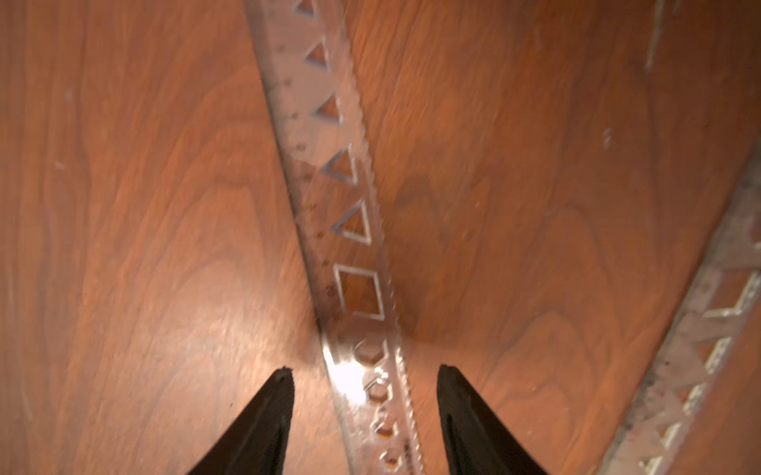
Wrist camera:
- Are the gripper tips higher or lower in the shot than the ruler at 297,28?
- lower
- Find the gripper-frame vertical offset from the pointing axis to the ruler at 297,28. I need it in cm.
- up 10.5 cm
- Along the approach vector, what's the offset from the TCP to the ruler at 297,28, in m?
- approximately 0.045 m
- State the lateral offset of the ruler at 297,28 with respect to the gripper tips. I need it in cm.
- left 2.5 cm
